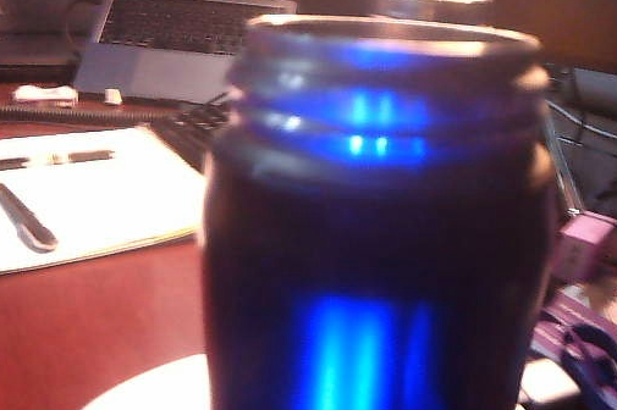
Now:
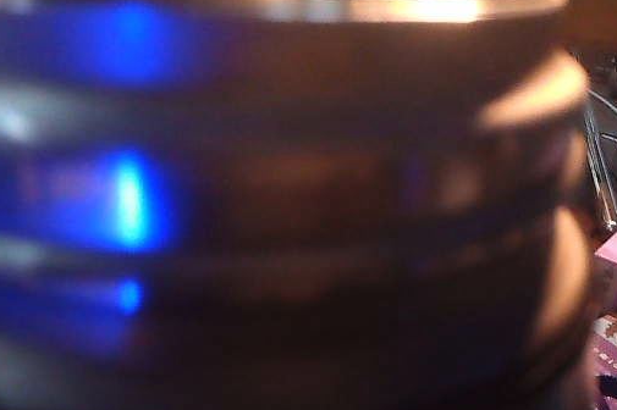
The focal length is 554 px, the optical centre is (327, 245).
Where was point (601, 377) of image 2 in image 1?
[576, 325]
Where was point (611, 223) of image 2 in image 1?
[575, 211]
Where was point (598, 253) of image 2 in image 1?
[566, 231]
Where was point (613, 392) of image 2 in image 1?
[588, 336]
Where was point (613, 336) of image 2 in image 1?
[584, 299]
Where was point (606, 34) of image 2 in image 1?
[562, 48]
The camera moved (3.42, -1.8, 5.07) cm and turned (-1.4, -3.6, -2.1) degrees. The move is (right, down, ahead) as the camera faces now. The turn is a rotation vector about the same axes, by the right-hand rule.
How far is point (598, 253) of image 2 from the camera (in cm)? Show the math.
In image 1: (566, 231)
Lens distortion: small
Without the rotation = (566, 231) rotated by (1.4, 3.6, 2.1) degrees = (609, 227)
Shift in y = 227 - 253 = -26 px
Pixels from centre = 227 - 245 = -18 px
Depth = (focal length · move down - pixels from centre · move ahead) / shift = (554 · (-1.8) - (-18) · 5.07) / (-26) = (-997.2 - (-91.26)) / (-26) = -905.94 / (-26) = 34.8 cm
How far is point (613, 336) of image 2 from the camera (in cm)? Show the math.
In image 1: (584, 299)
Lens distortion: small
Without the rotation = (584, 299) rotated by (1.4, 3.6, 2.1) degrees = (625, 297)
Shift in y = 297 - 336 = -39 px
Pixels from centre = 297 - 245 = 52 px
Depth = (focal length · move down - pixels from centre · move ahead) / shift = (554 · (-1.8) - 52 · 5.07) / (-39) = (-997.2 - 263.64) / (-39) = -1260.84 / (-39) = 32.3 cm
